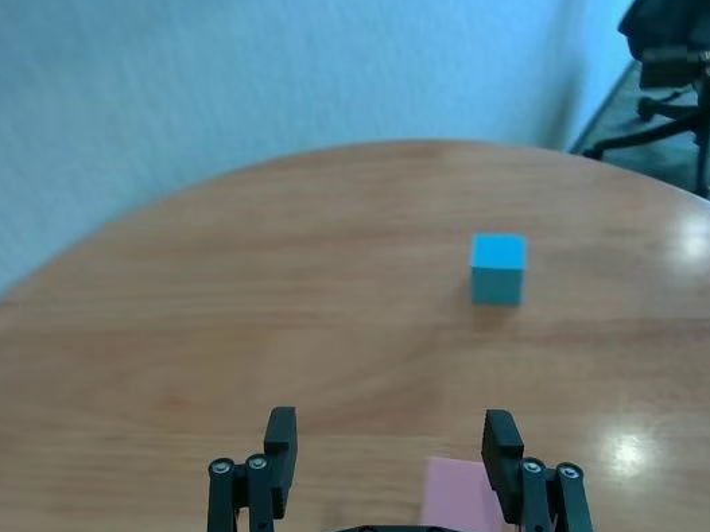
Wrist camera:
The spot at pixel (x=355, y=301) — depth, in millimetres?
340

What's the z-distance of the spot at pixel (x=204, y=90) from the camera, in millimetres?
513

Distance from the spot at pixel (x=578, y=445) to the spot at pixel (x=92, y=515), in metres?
0.238

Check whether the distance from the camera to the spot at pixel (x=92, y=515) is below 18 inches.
Yep.

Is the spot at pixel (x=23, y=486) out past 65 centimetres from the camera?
Nope.

